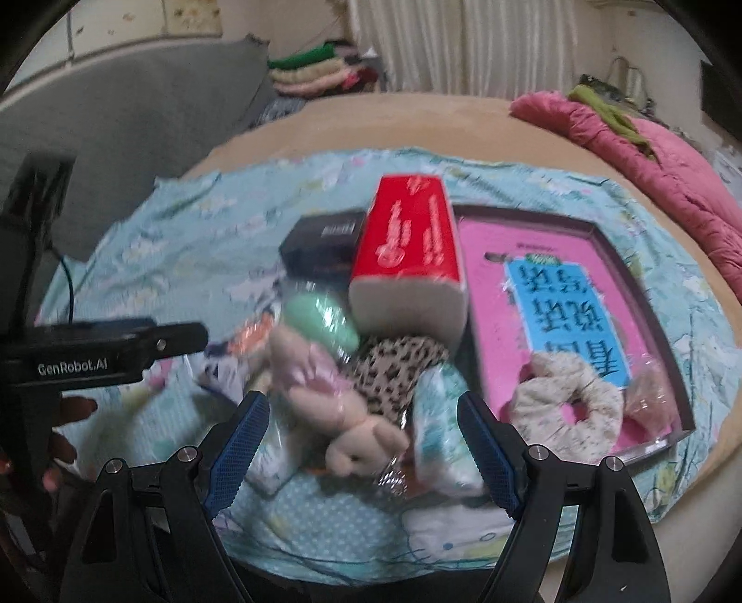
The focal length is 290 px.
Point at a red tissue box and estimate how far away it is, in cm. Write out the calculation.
Location: (408, 250)
Edge pixels: (357, 246), (462, 266)
Size in the image = √((462 − 357)² + (266 − 246)²) = 107 px
Actual size ≈ 7.3 cm
Distance from the camera = focal length × actual size ÷ size in the image = 290 × 7.3 ÷ 107 = 19.8 cm
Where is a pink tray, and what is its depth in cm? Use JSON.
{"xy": [594, 233], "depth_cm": 29.1}
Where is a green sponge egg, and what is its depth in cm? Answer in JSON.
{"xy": [324, 319], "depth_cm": 18.9}
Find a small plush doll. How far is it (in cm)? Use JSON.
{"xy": [324, 394], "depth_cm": 14.3}
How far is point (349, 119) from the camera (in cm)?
81.0
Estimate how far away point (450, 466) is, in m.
0.13
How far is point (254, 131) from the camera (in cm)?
91.7
